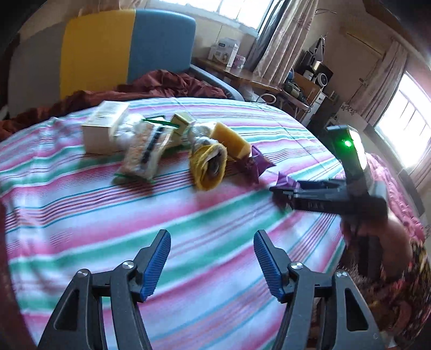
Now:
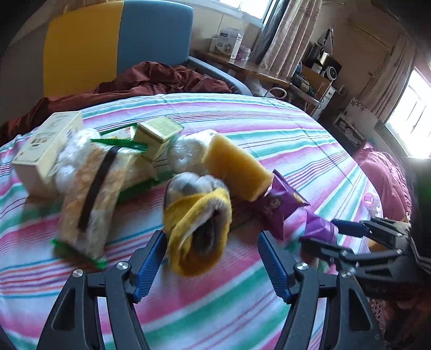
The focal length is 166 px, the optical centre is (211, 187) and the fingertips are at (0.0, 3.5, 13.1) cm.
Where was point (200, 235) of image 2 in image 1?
[212, 163]
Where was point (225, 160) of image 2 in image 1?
[223, 136]
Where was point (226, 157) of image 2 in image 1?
[224, 134]
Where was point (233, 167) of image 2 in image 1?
[226, 140]
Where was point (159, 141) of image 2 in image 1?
[185, 124]
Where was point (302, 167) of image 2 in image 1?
[278, 151]
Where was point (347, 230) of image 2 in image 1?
[309, 187]
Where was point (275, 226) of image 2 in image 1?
[252, 174]
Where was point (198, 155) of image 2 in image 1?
[207, 134]
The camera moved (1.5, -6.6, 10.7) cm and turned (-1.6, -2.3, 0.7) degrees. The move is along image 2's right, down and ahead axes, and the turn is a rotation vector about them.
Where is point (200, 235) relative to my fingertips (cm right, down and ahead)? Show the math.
Match in image 1: (212, 163)
Lens distortion: small
Corrected for the turn = (212, 163) rotated by (1.6, 2.3, -0.7) degrees = (218, 158)
Disparity in y = 158 - 235 = -77 px
Pixels from centre = 158 - 187 = -29 px
Depth = (focal length * move down - pixels from centre * move ahead) / disparity = (166 * (-6.6) - (-29) * 10.7) / (-77) = (-1095.6 - (-310.3)) / (-77) = -785.3 / (-77) = 10.2 cm
Right of the camera = (x - centre x) * depth / focal length = (200 - 211) * 10.2 / 166 = -0.7 cm
Down from the camera = (y - centre y) * depth / focal length = (235 - 187) * 10.2 / 166 = 2.9 cm
Offset = (right, down, depth) - fingertips = (-0.7, 2.9, 10.2) - (0.0, 3.5, 13.1) = (-0.7, -0.6, -2.9) cm
Between the fingers? maybe
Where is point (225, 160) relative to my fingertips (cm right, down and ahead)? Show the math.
Match in image 1: (223, 136)
Lens distortion: too large to triangulate
Depth ~ 14.4 cm
Right of the camera = (x - centre x) * depth / focal length = (225 - 211) * 14.4 / 166 = 1.2 cm
Down from the camera = (y - centre y) * depth / focal length = (160 - 187) * 14.4 / 166 = -2.3 cm
Offset = (right, down, depth) - fingertips = (1.2, -2.3, 14.4) - (0.0, 3.5, 13.1) = (1.2, -5.8, 1.3) cm
Between the fingers? no
